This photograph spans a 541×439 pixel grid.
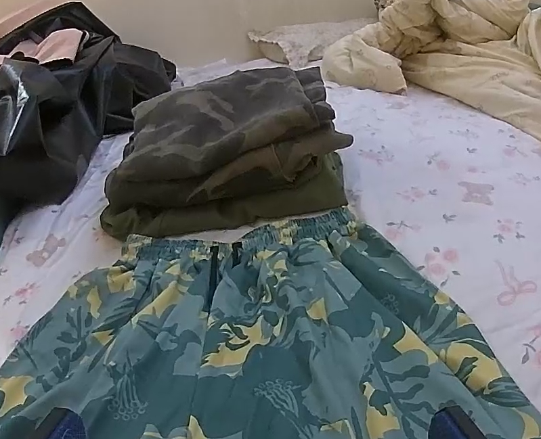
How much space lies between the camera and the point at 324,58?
1073 millimetres

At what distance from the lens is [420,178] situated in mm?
567

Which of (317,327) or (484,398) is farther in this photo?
(317,327)

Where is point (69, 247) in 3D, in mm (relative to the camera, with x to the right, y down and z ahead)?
(-289, 33, 552)

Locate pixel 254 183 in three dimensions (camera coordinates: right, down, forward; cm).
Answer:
(-2.0, -4.5, 52.0)

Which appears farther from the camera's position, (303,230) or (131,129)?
(131,129)

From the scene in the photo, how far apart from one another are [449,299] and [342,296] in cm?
10.3

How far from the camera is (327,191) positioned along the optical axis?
533mm

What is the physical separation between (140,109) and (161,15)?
1110 mm

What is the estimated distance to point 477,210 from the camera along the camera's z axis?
0.48m

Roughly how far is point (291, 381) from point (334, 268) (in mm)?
142

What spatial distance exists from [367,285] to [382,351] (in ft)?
0.27

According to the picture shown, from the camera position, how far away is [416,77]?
3.220 ft

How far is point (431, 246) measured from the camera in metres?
0.43

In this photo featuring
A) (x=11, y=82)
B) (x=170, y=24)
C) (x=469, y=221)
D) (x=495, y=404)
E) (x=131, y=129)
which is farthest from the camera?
(x=170, y=24)

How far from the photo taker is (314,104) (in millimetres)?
510

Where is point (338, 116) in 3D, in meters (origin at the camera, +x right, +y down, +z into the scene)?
(0.135, -0.208, 0.809)

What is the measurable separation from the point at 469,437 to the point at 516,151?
66.9cm

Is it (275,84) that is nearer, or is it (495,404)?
(495,404)

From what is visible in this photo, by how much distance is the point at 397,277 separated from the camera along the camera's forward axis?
398mm

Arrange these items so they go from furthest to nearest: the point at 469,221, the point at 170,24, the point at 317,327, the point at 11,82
the point at 170,24 > the point at 11,82 > the point at 469,221 > the point at 317,327

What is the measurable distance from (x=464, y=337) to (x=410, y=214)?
0.658ft

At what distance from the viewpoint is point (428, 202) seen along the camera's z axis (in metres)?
0.51
